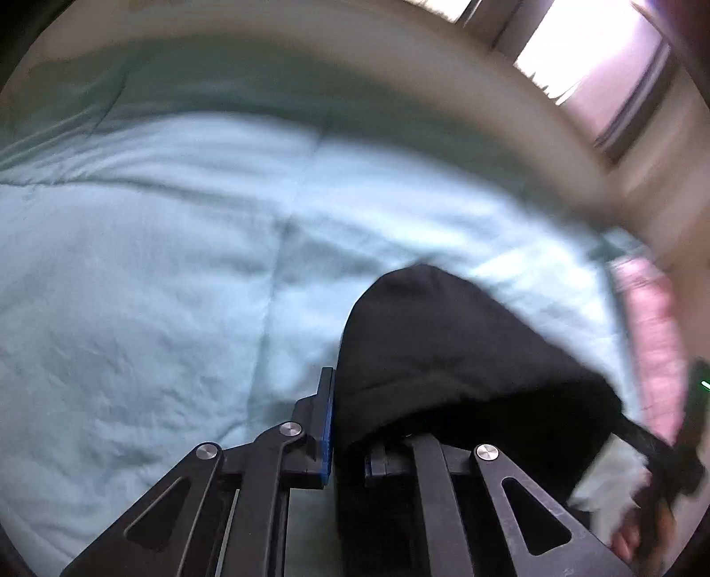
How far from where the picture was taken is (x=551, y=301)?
341 millimetres

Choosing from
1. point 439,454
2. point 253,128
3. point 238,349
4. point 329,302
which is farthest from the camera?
point 253,128

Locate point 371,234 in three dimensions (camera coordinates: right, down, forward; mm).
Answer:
(19, -63, 255)

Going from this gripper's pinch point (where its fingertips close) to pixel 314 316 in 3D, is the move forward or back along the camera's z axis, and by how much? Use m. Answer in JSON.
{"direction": "forward", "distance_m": 0.066}

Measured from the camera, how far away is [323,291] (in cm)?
20.9

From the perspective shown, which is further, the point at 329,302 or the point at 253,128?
the point at 253,128

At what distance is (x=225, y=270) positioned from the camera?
0.183m

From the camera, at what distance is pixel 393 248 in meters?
0.257

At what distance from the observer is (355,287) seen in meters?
0.221

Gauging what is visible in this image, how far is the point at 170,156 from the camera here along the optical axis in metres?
0.208

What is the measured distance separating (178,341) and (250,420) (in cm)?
6.7

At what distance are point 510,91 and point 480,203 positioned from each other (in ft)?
0.892

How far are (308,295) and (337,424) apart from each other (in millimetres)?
124

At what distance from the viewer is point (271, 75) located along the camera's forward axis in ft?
0.950

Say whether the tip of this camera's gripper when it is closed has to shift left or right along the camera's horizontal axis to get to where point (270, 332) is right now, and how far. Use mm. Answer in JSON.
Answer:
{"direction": "left", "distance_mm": 55}

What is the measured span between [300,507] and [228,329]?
123 millimetres

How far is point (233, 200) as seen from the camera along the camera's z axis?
0.696 feet

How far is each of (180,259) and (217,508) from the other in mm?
172

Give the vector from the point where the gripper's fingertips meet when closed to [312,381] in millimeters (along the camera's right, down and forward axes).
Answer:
(-26, 19, 44)

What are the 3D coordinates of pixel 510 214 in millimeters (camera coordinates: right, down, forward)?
(268, -147, 394)

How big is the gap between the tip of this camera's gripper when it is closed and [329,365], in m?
0.056

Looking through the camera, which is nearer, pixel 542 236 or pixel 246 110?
pixel 246 110

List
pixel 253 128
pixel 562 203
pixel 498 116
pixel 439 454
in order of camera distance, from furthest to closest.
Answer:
pixel 562 203
pixel 498 116
pixel 253 128
pixel 439 454

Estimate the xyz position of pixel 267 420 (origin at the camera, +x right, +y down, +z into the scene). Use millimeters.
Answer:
(-52, 74, 153)

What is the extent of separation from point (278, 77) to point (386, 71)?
0.182 meters

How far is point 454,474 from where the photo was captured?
0.210ft

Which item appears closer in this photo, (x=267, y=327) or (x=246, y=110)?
(x=267, y=327)
